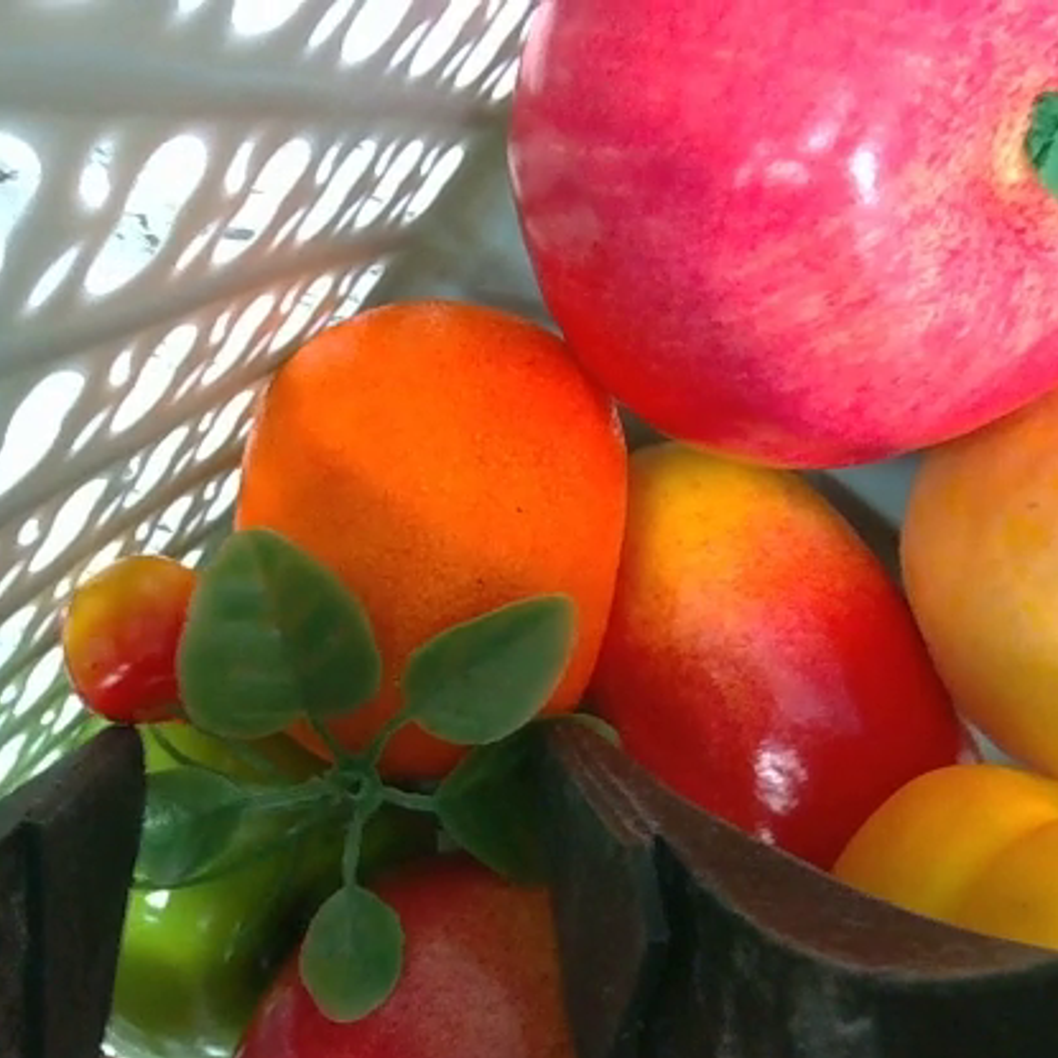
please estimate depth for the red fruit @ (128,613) The camera is 0.128 meters from the red fruit @ (128,613).
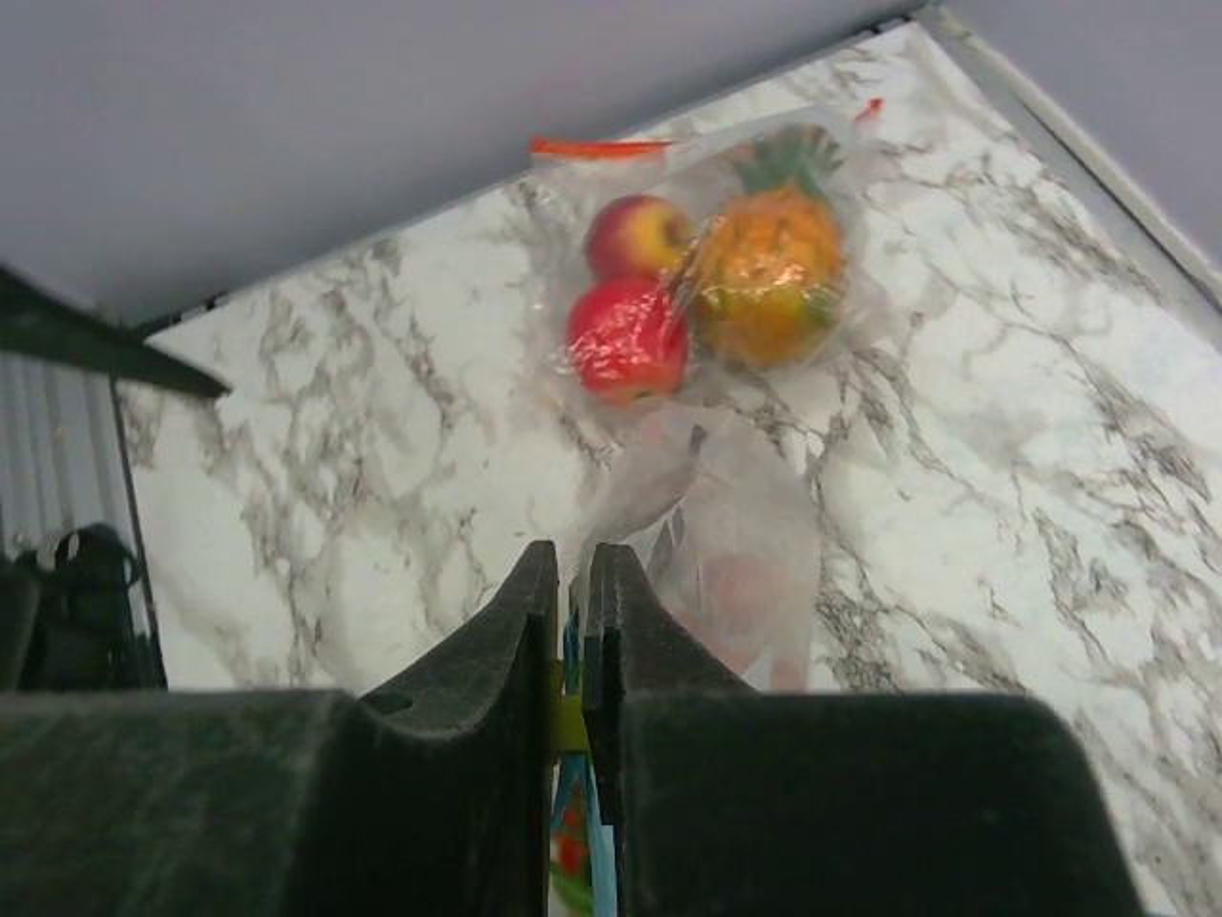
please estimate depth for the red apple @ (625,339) The camera is 0.448 meters from the red apple @ (625,339).
